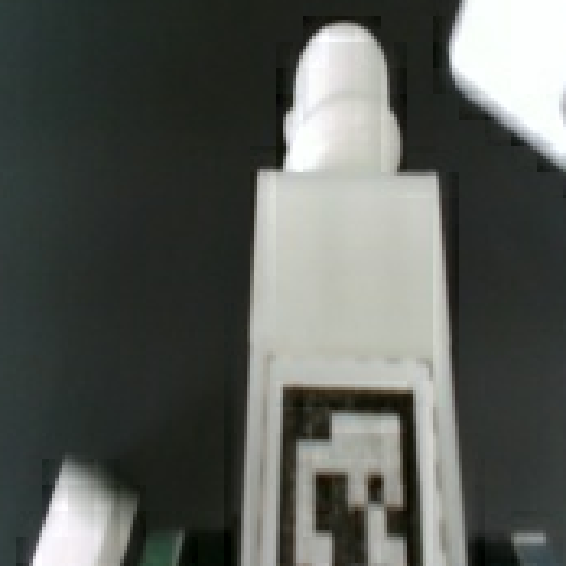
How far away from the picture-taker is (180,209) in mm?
230

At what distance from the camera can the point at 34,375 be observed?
0.222 meters

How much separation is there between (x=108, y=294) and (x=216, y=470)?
63 millimetres

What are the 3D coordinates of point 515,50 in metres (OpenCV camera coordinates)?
(0.109, -0.061, 0.237)

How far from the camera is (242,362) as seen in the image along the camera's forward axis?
8.70 inches

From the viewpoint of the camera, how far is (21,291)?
0.745 ft

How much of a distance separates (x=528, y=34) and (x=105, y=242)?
201mm

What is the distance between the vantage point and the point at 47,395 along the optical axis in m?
0.221

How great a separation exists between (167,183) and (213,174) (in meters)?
0.020

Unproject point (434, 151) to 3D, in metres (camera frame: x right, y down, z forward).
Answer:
(0.069, -0.034, 0.232)

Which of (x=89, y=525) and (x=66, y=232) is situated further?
(x=66, y=232)

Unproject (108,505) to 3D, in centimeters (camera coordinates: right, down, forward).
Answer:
(-6.4, 4.6, 19.2)

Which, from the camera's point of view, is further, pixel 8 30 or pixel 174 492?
pixel 8 30

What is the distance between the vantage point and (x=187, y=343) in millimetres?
222

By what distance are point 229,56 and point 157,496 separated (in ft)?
0.375

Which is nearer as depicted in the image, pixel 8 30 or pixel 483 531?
pixel 483 531

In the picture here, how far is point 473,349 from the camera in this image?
22.0 centimetres

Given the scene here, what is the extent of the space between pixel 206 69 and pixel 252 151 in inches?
1.20

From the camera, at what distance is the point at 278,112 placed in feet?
0.773

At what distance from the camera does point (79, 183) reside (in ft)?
0.764

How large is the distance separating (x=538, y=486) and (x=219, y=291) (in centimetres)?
14.4
